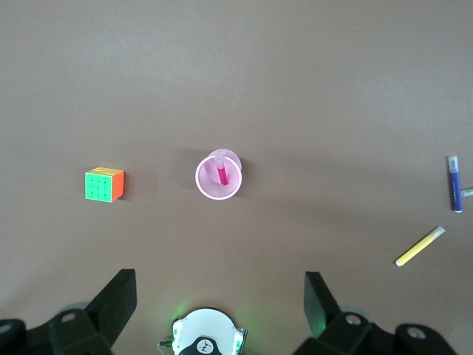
The gripper's vertical error to the pink marker at (219, 159), expressed in its own frame, is 6.8 cm up.
The pink marker at (219, 159) is positioned to the gripper's left.
The pink marker at (219, 159) is at a depth of 58.4 cm.
